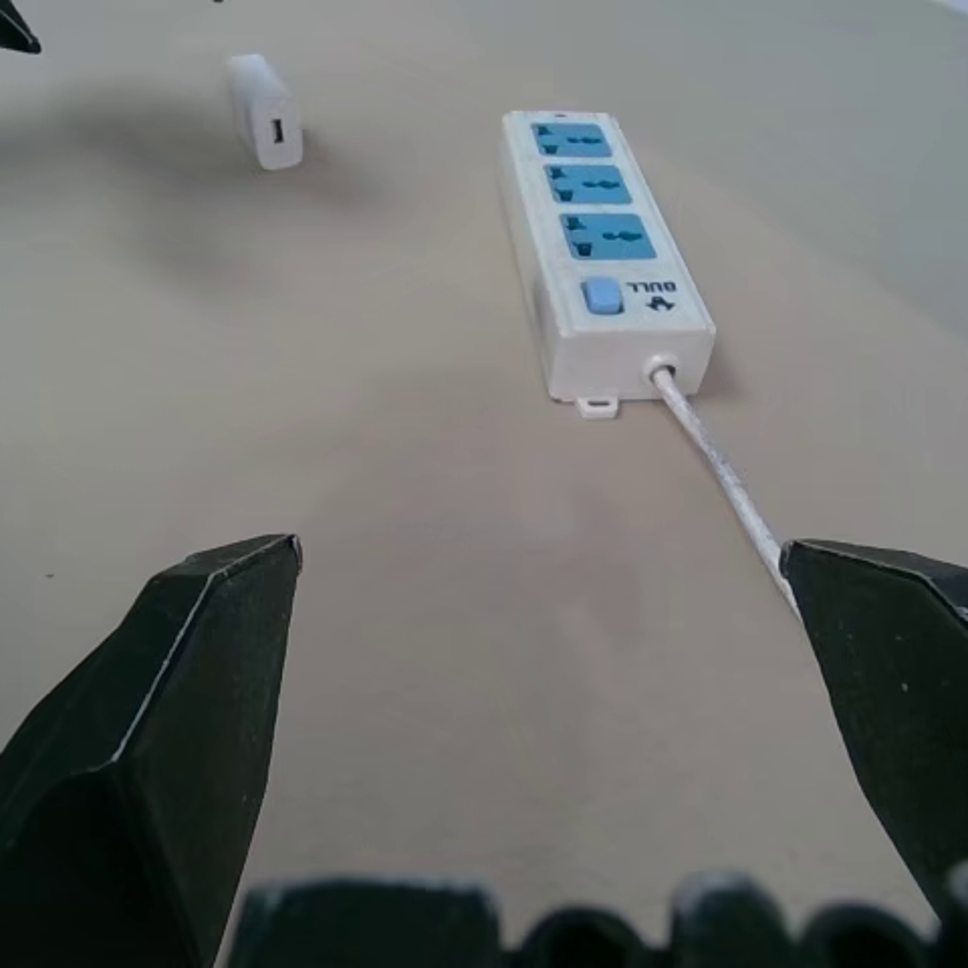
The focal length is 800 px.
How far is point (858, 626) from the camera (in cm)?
8.6
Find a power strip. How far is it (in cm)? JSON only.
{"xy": [618, 311], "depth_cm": 27.3}
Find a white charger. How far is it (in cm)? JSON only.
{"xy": [269, 119], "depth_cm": 36.4}
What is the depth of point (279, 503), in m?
0.256
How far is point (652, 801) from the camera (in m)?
0.201
